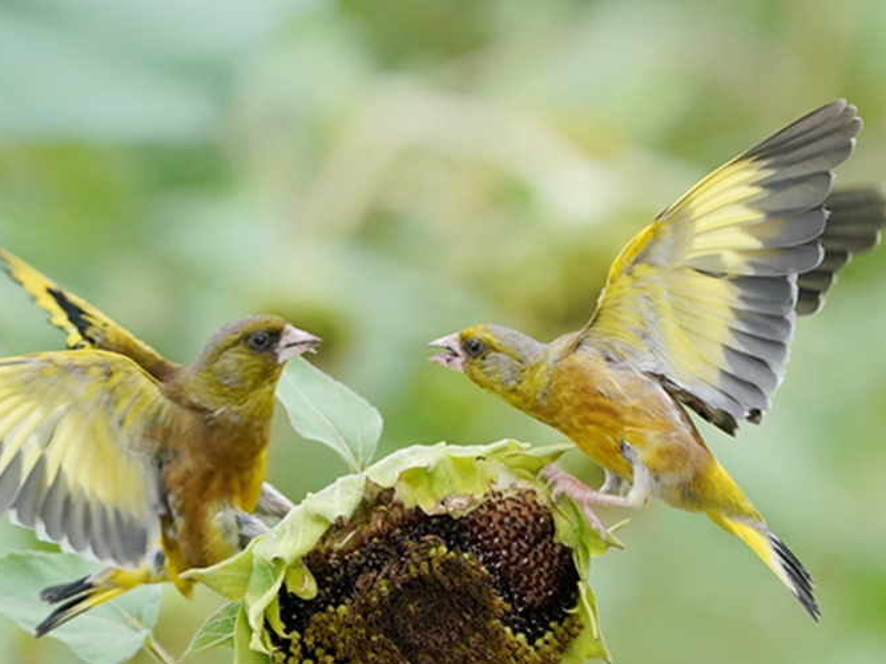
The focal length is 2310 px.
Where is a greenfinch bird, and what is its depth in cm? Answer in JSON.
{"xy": [693, 332], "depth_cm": 66.1}
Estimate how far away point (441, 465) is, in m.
0.614
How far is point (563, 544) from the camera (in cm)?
61.8
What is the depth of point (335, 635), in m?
0.606
